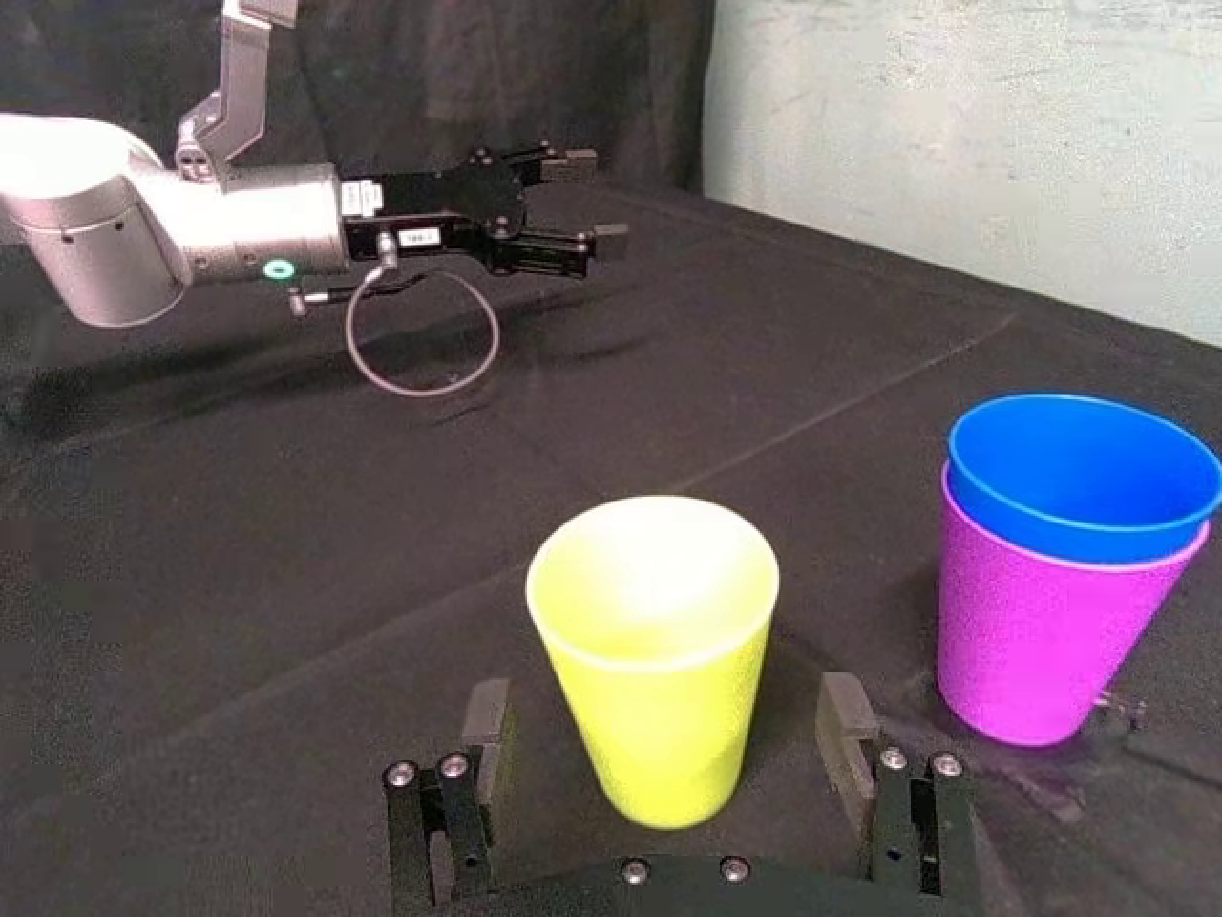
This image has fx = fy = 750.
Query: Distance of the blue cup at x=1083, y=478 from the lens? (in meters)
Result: 0.227m
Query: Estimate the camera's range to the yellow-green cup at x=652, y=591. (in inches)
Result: 8.8in
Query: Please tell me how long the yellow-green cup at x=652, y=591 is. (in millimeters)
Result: 88mm
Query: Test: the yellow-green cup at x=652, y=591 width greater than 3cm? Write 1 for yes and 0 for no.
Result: 1
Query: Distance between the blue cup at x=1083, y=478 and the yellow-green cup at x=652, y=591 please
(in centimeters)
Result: 13.6cm
